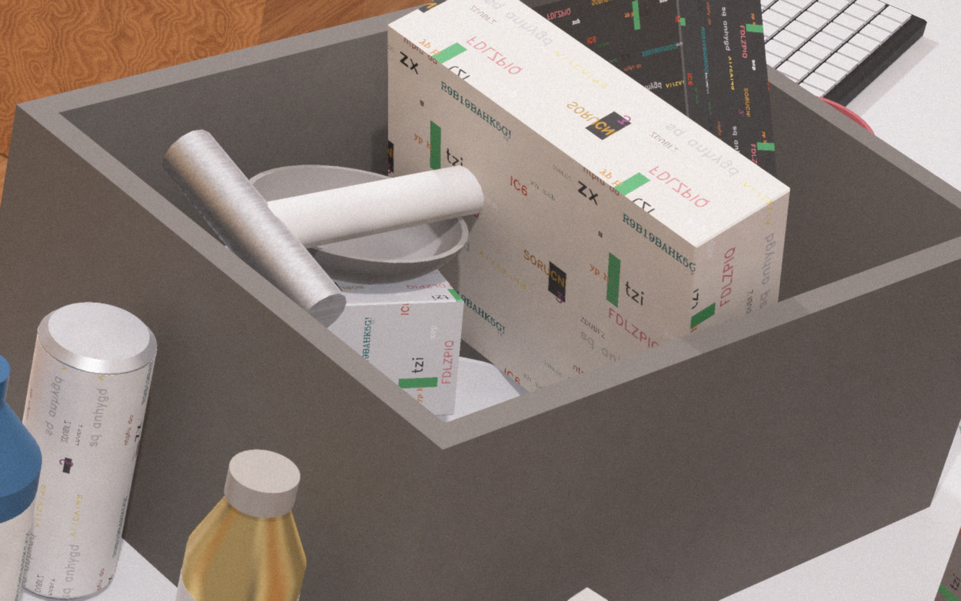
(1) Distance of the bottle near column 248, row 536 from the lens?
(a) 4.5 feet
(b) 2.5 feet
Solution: (a) 4.5 feet
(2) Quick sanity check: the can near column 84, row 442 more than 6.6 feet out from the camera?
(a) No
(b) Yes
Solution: (a) No
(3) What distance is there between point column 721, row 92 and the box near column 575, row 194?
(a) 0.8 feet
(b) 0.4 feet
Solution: (b) 0.4 feet
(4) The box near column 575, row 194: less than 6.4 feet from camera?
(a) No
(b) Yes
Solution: (b) Yes
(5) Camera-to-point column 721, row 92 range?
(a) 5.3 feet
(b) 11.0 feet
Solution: (a) 5.3 feet
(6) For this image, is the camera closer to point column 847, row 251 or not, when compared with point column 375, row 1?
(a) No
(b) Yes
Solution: (b) Yes
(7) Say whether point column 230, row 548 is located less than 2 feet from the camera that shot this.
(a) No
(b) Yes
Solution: (a) No
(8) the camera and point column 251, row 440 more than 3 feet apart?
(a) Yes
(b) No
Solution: (a) Yes
